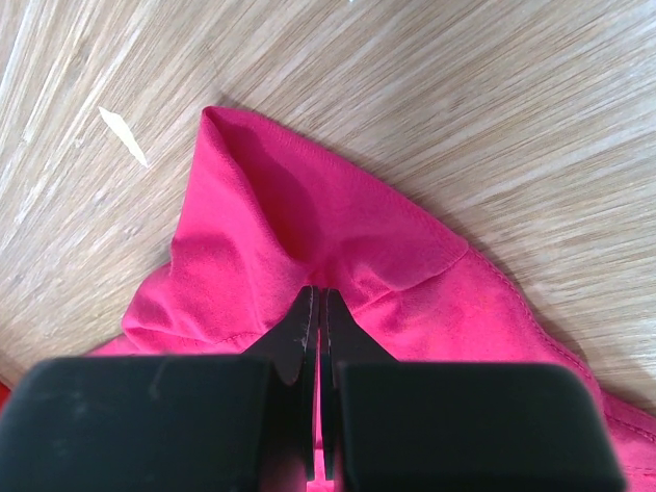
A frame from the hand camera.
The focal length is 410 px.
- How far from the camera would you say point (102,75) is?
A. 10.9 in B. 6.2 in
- B
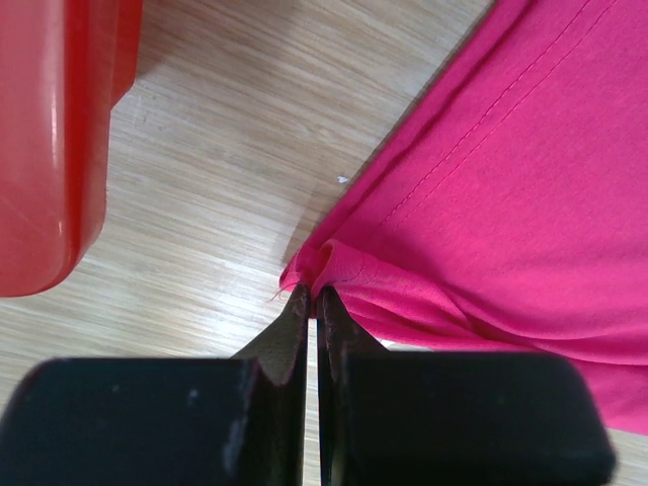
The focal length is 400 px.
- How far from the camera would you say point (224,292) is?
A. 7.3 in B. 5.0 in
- A
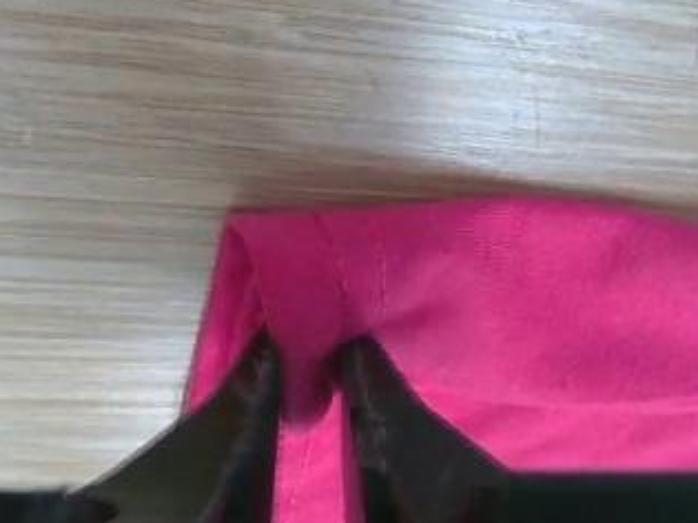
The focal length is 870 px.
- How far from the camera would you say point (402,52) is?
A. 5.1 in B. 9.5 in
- A
